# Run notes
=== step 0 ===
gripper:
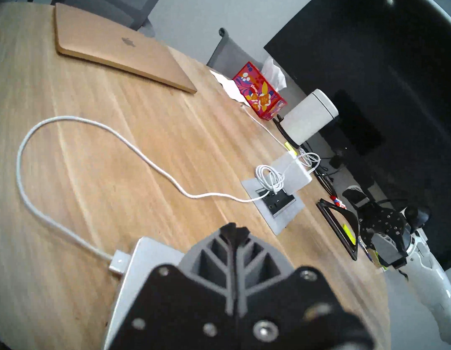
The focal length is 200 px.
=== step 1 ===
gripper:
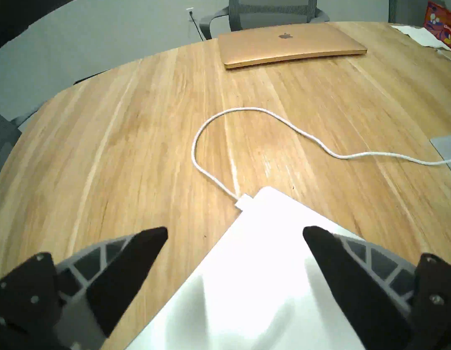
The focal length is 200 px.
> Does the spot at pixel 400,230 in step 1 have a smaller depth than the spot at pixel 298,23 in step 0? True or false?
True.
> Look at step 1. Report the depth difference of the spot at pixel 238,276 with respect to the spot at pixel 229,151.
-104mm.
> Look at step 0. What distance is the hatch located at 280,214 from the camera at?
420mm.
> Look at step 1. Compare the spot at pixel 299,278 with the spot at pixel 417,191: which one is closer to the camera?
The spot at pixel 299,278.
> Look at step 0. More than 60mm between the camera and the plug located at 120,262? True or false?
True.
